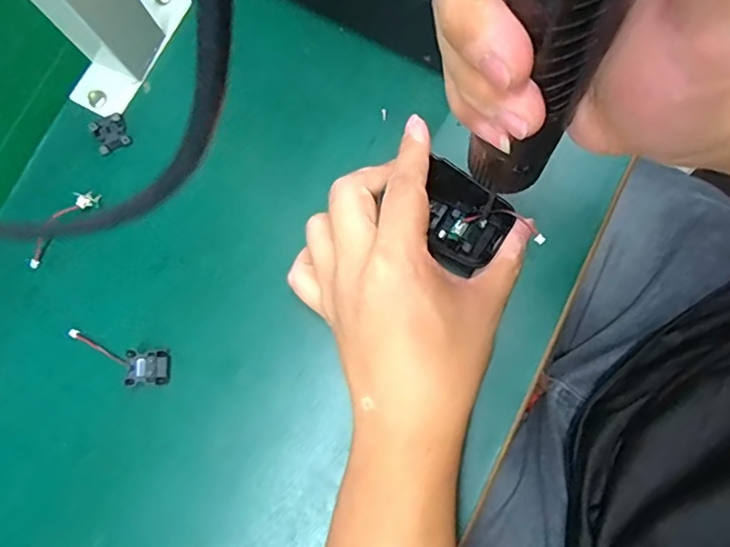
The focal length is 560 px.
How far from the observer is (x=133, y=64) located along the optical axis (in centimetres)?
35.4

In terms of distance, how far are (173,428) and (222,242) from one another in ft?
0.376

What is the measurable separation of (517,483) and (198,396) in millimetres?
246

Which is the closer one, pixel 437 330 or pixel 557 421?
pixel 437 330

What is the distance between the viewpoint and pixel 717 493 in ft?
0.988

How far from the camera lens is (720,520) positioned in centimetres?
29.4

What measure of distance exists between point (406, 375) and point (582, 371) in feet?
0.783

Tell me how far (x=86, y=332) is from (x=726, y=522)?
0.374m

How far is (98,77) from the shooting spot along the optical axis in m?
0.373

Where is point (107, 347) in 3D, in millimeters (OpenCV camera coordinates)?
(-157, 45, 341)

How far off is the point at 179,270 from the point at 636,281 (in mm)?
343

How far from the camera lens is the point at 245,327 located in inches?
13.18

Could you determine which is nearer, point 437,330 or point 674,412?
point 437,330

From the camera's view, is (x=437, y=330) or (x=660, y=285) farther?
(x=660, y=285)

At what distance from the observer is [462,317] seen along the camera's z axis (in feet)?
0.904

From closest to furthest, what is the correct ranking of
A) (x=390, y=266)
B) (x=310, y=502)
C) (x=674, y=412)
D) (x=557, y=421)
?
1. (x=390, y=266)
2. (x=310, y=502)
3. (x=674, y=412)
4. (x=557, y=421)

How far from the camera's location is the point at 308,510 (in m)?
0.317

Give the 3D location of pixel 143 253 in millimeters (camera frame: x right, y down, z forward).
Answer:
(-137, -12, 347)

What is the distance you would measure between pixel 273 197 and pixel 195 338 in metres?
0.098

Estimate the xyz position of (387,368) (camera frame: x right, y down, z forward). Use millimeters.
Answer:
(11, 46, 268)

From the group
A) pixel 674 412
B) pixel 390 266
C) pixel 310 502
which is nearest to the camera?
pixel 390 266

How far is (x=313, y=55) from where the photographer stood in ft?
1.200

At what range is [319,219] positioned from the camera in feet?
1.022
